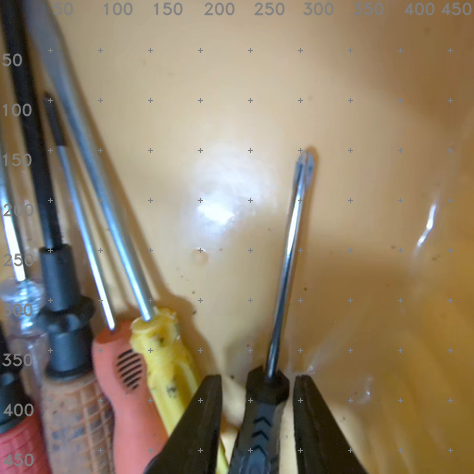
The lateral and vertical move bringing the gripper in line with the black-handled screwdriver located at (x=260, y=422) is 0.2 inches right and 0.4 inches down.
